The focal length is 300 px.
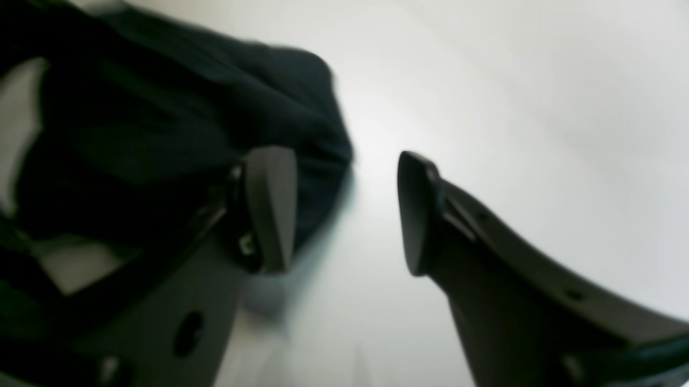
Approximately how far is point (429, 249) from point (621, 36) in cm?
34.6

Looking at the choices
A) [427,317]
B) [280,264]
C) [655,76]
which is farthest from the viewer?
[655,76]

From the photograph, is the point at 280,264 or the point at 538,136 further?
the point at 538,136

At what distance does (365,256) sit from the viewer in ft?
0.634

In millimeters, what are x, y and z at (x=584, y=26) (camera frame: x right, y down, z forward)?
(232, -163, 282)

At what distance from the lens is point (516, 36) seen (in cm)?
28.0

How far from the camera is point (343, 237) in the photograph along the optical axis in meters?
0.200

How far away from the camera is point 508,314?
0.199 feet

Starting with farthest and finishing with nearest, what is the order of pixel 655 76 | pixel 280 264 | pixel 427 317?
pixel 655 76
pixel 427 317
pixel 280 264

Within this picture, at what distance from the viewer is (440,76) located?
261 millimetres

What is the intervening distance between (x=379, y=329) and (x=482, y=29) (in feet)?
0.952

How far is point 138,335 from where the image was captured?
0.051 metres

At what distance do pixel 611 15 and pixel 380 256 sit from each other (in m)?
0.339

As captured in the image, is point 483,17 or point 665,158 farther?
point 483,17

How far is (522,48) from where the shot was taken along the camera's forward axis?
0.894 feet

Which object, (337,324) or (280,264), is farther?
(337,324)

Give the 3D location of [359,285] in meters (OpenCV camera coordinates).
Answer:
(0.009, 0.058, 0.185)

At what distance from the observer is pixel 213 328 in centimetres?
7.6

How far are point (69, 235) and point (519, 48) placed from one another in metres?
0.381

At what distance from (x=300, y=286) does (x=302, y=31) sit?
0.824ft

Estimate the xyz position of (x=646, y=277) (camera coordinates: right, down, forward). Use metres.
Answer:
(0.184, 0.051, 0.177)

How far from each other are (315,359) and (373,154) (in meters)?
0.143

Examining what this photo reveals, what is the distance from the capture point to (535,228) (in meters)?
0.194
